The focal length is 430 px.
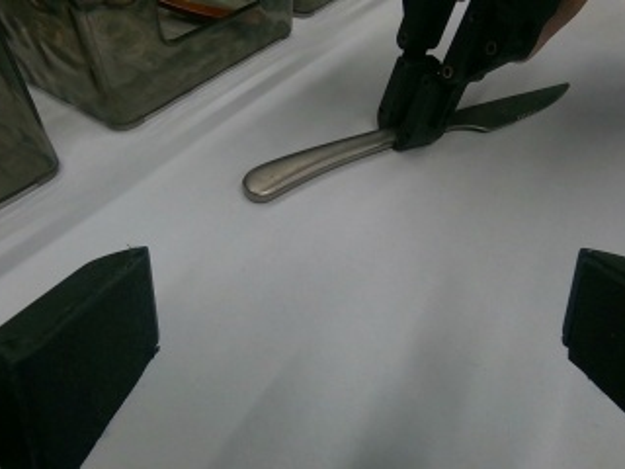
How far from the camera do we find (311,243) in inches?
6.87

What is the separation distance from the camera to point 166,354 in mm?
140

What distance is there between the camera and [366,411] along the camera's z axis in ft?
0.433

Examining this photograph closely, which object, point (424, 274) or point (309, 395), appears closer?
point (309, 395)

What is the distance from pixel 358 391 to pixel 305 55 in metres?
0.218

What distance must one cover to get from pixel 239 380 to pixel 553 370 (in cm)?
10.8

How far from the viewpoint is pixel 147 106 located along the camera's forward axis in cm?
21.5

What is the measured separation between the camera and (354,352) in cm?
14.4

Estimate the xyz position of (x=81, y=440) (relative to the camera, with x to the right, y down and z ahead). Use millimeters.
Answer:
(-36, 32, 67)

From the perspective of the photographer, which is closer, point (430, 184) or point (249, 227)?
point (249, 227)

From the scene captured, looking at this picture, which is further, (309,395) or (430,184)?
(430,184)

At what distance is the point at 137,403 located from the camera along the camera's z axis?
0.423ft

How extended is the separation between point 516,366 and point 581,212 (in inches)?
3.77

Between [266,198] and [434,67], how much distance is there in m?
0.103

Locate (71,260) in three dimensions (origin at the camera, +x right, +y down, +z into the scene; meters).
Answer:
(-0.091, 0.010, 0.161)

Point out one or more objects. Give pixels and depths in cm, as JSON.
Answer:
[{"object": "knife", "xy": [319, 161], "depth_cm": 20.4}]

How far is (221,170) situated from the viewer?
199 millimetres

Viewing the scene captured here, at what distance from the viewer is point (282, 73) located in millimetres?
260
